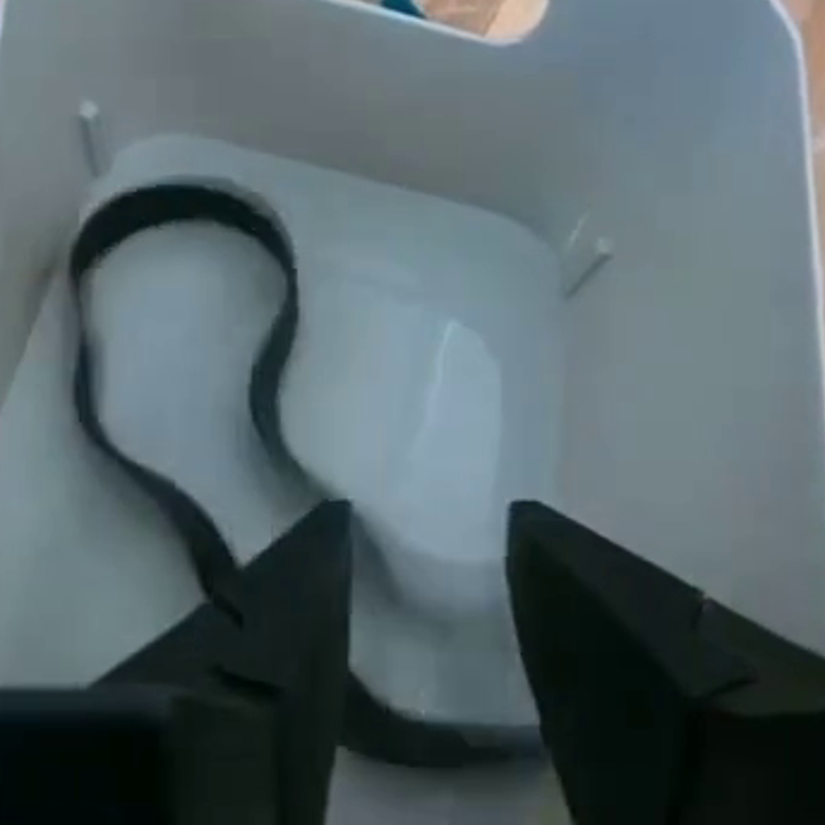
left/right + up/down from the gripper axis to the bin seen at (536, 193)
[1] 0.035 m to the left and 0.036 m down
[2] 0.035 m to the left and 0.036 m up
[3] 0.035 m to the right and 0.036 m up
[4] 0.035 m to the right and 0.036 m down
[3] 0.035 m to the right and 0.036 m up
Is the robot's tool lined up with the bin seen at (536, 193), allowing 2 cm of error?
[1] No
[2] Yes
[1] No
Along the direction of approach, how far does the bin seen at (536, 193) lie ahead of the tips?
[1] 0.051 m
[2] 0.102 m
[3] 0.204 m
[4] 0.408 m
[2] 0.102 m
